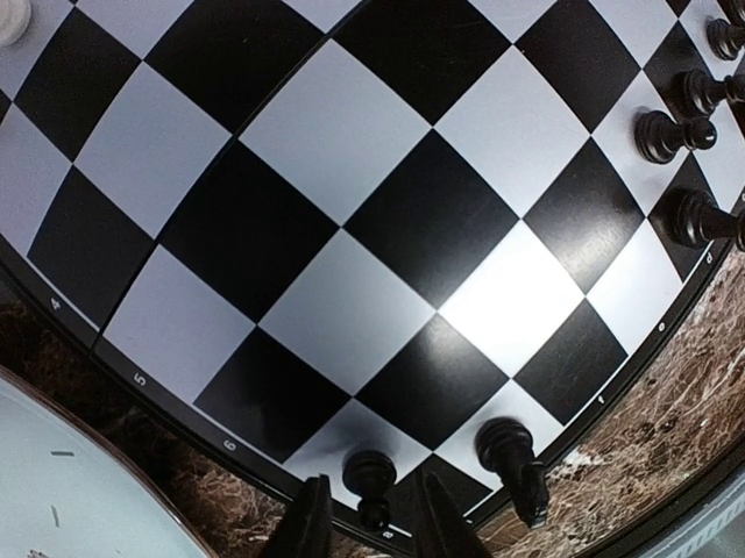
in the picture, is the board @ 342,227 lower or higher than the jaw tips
higher

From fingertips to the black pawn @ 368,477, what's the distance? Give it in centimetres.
1.0

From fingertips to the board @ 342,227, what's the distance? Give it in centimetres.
6.7

